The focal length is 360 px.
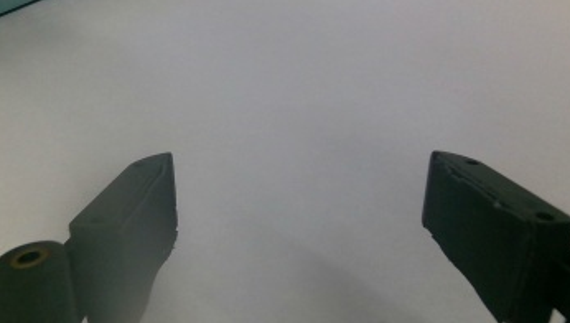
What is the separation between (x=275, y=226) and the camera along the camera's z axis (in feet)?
0.519

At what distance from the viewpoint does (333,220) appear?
0.160 meters

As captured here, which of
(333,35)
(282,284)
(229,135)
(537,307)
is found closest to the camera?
(537,307)

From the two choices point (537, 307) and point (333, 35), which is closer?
point (537, 307)

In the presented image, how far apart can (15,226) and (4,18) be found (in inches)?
8.78

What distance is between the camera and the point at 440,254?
0.149 m

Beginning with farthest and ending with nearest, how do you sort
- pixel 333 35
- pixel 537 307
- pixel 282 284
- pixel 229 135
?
pixel 333 35, pixel 229 135, pixel 282 284, pixel 537 307

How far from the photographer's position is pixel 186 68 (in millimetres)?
233

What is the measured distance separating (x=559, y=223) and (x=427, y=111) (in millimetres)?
142

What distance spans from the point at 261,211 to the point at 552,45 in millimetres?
219

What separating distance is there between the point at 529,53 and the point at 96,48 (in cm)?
29.3

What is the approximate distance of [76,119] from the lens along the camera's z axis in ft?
0.674

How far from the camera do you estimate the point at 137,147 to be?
190 mm

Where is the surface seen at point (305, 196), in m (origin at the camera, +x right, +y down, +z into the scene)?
(0.009, 0.016, 0.168)

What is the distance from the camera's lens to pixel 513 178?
0.171 meters

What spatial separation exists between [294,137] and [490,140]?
10.0 cm

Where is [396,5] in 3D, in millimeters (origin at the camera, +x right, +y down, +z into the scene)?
(84, -119, 272)

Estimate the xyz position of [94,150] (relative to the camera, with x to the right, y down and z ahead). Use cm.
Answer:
(-10.4, -0.6, 18.9)

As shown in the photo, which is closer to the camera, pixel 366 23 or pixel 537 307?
pixel 537 307

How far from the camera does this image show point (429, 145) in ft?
0.607

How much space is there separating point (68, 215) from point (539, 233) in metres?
0.178

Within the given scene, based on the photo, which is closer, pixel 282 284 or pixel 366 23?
pixel 282 284

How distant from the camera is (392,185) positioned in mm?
170
